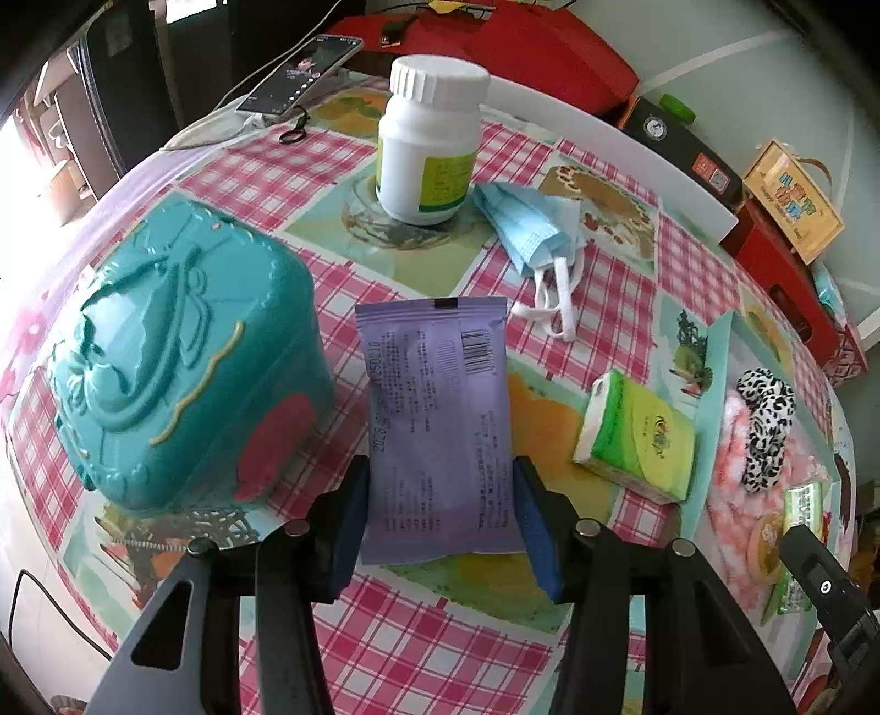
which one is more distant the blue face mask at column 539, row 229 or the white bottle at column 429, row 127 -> blue face mask
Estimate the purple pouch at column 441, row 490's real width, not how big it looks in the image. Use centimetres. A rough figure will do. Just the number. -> 5
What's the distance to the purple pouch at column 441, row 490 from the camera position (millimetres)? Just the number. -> 111
